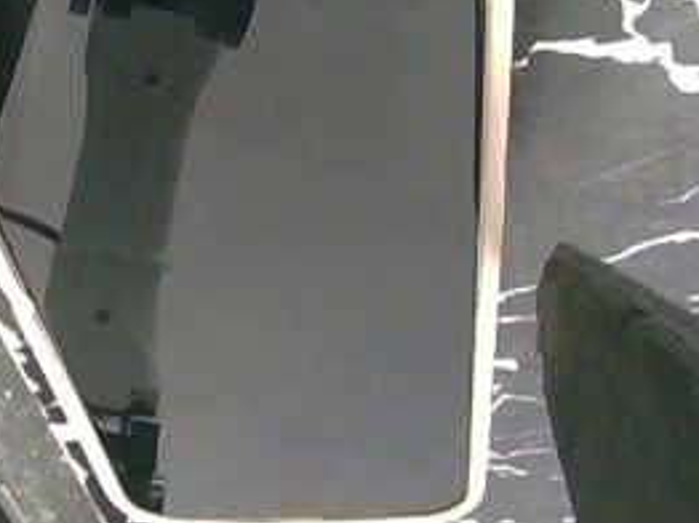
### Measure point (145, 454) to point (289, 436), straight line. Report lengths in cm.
2.9 cm

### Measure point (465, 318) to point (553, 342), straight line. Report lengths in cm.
2.8 cm

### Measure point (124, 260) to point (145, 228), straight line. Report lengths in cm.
0.8 cm

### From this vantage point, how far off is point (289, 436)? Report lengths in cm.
20.0 cm

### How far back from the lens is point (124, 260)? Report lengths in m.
0.157 m

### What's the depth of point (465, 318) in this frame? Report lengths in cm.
17.2 cm

